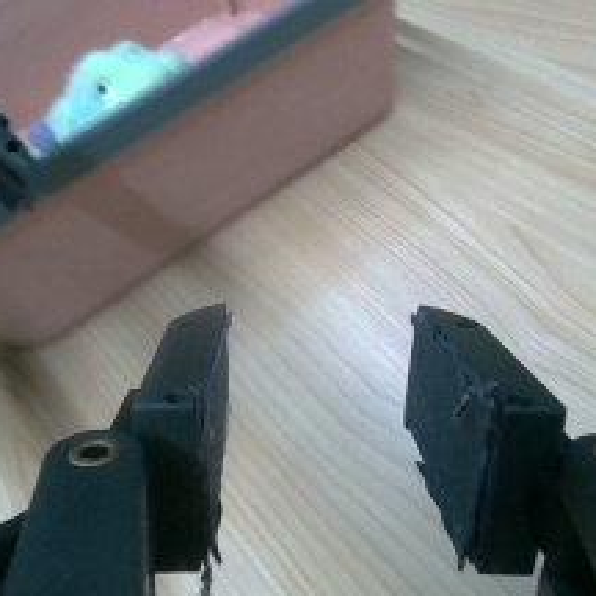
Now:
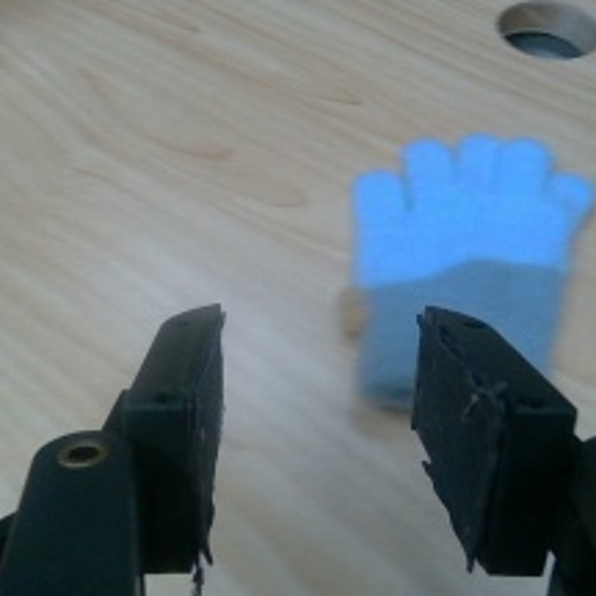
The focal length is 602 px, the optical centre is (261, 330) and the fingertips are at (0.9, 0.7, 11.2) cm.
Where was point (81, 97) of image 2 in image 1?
[520, 264]
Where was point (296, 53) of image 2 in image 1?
out of view
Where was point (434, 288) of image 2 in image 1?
out of view
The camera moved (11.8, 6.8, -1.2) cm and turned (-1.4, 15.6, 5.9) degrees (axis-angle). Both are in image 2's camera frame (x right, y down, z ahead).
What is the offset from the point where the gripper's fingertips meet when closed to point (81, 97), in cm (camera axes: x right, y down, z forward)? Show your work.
In image 1: (520, 264)
Lens distortion: small
With the camera's turn undone = (520, 264) rotated by (1.4, -15.6, -5.9) degrees = (335, 238)
Disparity in x = 335 − 81 = 254 px
Pixels from centre = 335 − 261 = 74 px
Depth = (focal length × move right − pixels from centre × move ahead) ÷ disparity = (602 × 11.8 − 74 × (-1.2)) ÷ 254 = (7103.6 − (-88.8)) ÷ 254 = 7192.4 ÷ 254 = 28.3 cm
Right of the camera = (x − centre x) × depth ÷ focal length = (81 − 261) × 28.3 ÷ 602 = -8.5 cm
Down from the camera = (y − centre y) × depth ÷ focal length = (97 − 330) × 28.3 ÷ 602 = -11.0 cm
From the fingertips = (right, down, depth) − fingertips = (-8.5, -11.0, 28.3) − (0.9, 0.7, 11.2) = (-9.4, -11.7, 17.1) cm
Between the fingers? no
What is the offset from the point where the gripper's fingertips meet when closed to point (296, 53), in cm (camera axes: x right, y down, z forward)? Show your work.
In image 1: out of view, so can't triangulate
Estimated depth ≈ 29.3 cm
Right of the camera = (x − centre x) × depth ÷ focal length = (296 − 261) × 29.3 ÷ 602 = 1.7 cm
Down from the camera = (y − centre y) × depth ÷ focal length = (53 − 330) × 29.3 ÷ 602 = -13.5 cm
From the fingertips = (right, down, depth) − fingertips = (1.7, -13.5, 29.3) − (0.9, 0.7, 11.2) = (0.8, -14.2, 18.1) cm
Between the fingers? no
